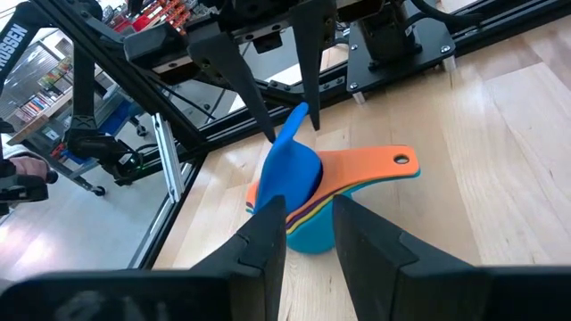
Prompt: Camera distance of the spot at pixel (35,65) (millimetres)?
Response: 3010 mm

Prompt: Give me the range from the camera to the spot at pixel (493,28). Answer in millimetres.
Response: 302 mm

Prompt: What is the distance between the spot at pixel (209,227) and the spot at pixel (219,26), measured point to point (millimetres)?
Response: 266 mm

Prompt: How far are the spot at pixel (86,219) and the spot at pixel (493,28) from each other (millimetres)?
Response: 3262 mm

